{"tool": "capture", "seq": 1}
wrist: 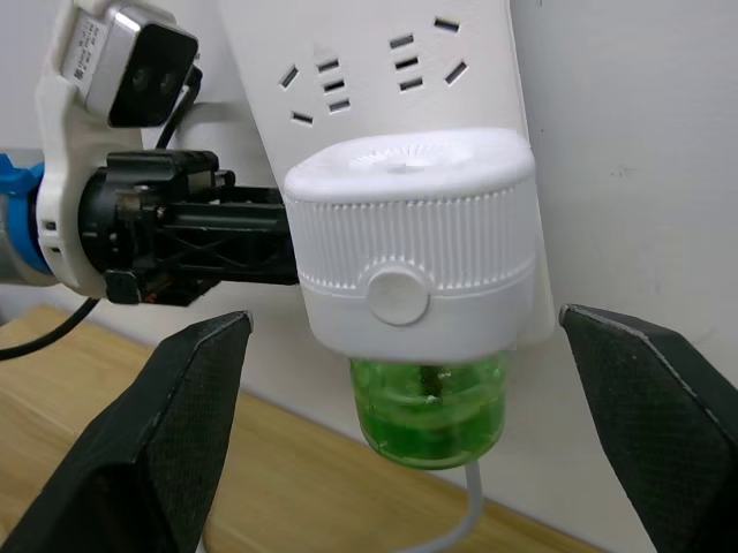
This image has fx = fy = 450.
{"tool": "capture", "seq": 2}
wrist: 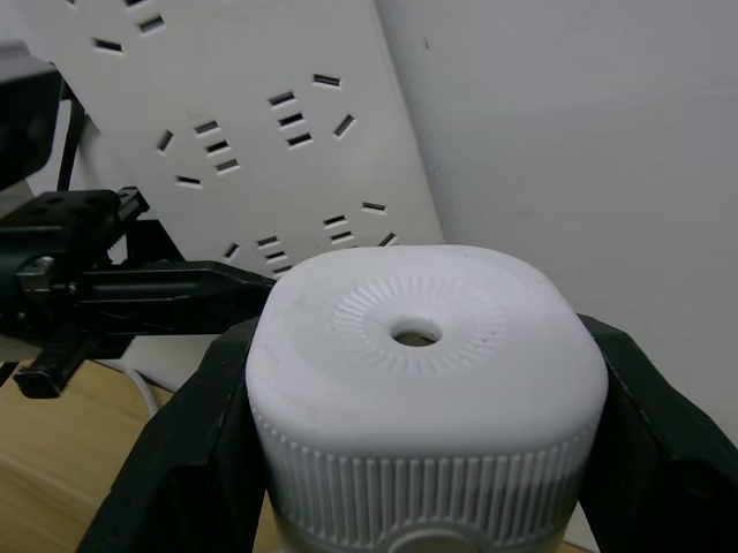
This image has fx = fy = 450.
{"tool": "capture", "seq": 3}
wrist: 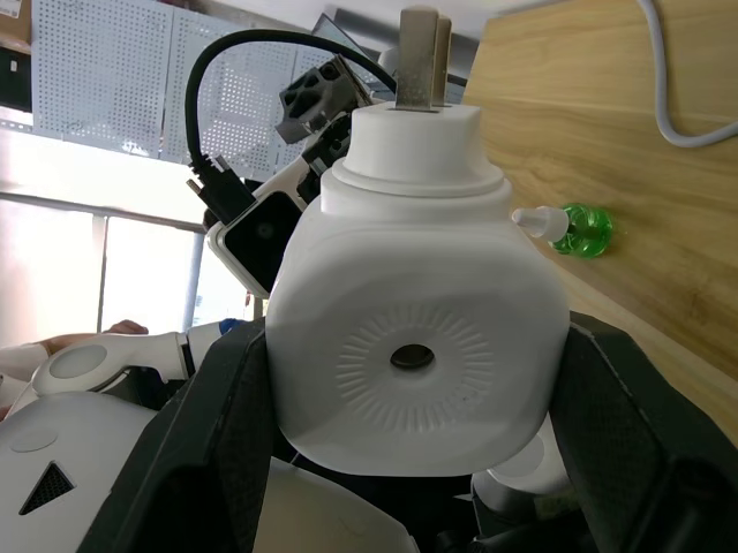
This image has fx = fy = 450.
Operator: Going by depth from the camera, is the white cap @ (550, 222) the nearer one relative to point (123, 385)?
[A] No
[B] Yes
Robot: [A]
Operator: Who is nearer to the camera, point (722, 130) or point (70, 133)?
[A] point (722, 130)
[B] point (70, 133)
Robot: [A]
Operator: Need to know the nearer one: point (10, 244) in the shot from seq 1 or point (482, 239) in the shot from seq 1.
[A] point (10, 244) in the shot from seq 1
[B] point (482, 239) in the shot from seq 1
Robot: [B]
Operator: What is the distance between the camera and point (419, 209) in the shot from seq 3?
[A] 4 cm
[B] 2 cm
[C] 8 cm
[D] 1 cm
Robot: [C]
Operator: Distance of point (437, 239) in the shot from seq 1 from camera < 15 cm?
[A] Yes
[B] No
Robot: [A]
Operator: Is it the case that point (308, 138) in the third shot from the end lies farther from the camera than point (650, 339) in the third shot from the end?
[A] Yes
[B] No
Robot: [A]
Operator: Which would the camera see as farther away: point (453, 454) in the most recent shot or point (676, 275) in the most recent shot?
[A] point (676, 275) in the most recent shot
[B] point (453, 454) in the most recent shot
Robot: [A]
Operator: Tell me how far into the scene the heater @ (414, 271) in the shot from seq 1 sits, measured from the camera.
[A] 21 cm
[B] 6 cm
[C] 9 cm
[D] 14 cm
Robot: [C]
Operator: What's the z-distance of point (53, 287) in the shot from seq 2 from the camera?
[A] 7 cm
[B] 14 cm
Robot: [B]
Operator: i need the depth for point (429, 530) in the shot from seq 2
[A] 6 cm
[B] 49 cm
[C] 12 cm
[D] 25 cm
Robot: [A]
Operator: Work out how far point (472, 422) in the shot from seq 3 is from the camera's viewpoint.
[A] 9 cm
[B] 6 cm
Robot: [A]
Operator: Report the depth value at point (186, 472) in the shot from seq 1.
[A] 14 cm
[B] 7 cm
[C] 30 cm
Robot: [B]
